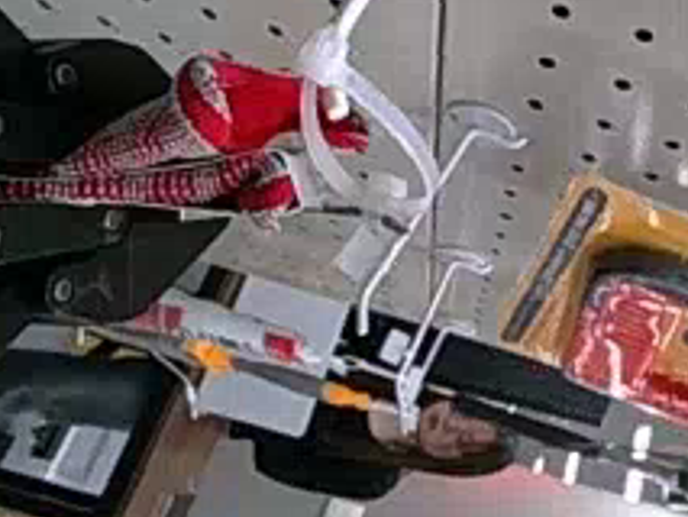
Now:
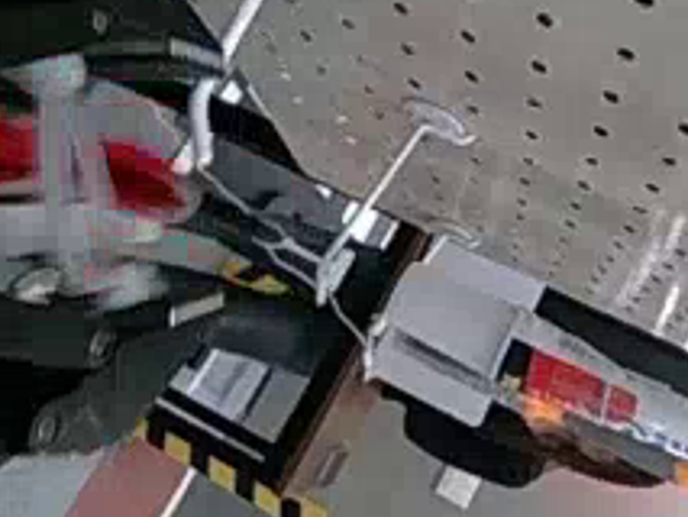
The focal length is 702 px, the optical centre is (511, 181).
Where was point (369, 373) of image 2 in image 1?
[197, 408]
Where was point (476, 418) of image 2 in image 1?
[297, 429]
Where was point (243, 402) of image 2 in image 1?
[103, 482]
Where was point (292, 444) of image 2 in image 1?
[119, 487]
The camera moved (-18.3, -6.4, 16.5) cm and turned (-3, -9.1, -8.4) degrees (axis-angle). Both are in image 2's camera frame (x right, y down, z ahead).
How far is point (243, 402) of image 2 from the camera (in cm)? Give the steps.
Match in image 1: (103, 482)
Lens distortion: small
With the camera's turn undone = (103, 482) rotated by (3, 9.1, 8.4) degrees = (214, 370)
Disparity in y = 370 - 402 = -32 px
Pixels from centre = 370 - 181 = 189 px
Depth = (focal length × move down - pixels from centre × move ahead) / disparity = (702 × (-6.4) - 189 × 16.5) / (-32) = (-4492.8 - 3118.5) / (-32) = -7611.3 / (-32) = 237.9 cm
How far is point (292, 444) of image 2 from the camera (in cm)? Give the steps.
Match in image 1: (119, 487)
Lens distortion: small
With the camera's turn undone = (119, 487) rotated by (3, 9.1, 8.4) degrees = (226, 377)
Disparity in y = 377 - 444 = -67 px
Pixels from centre = 377 - 181 = 196 px
Depth = (focal length × move down - pixels from centre × move ahead) / disparity = (702 × (-6.4) - 196 × 16.5) / (-67) = (-4492.8 - 3234) / (-67) = -7726.8 / (-67) = 115.3 cm
